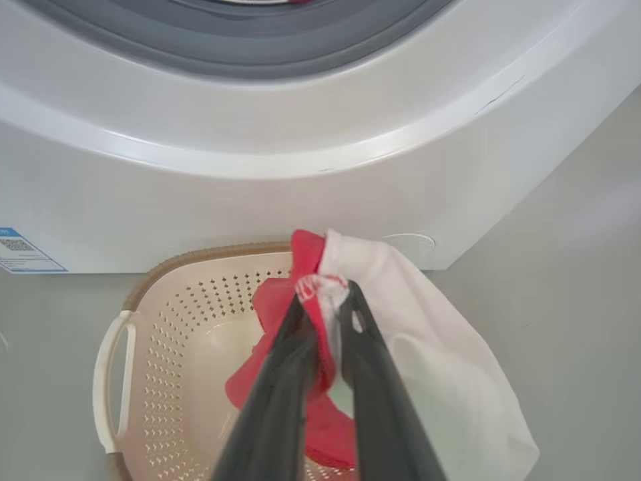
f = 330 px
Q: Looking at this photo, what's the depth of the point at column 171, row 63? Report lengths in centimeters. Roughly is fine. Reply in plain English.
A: The camera sees the point at column 171, row 63 at a depth of 20 cm.
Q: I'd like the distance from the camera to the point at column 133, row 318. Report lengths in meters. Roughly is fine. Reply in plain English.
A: The point at column 133, row 318 appears at a camera distance of 0.30 m.
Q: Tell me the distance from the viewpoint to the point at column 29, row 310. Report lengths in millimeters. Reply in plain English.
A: The point at column 29, row 310 has a depth from the camera of 417 mm.
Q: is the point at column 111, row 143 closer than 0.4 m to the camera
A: Yep.
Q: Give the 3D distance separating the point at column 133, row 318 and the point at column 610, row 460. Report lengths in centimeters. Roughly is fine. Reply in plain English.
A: The 3D distance between the point at column 133, row 318 and the point at column 610, row 460 comes to 62 cm.
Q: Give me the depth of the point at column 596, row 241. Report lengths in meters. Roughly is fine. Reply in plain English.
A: The distance between the lens and the point at column 596, row 241 is 0.59 m.
